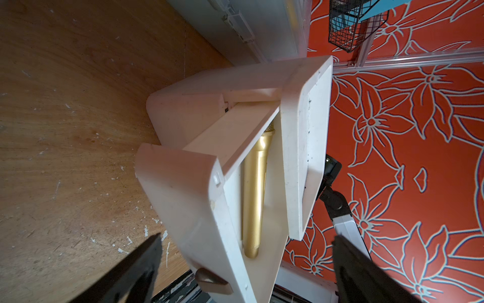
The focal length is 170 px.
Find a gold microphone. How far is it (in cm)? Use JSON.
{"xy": [256, 159], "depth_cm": 24.5}
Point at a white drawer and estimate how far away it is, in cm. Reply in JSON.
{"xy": [189, 176], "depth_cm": 10.3}
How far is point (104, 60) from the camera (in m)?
0.230
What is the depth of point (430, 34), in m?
0.566
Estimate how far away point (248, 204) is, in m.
0.265
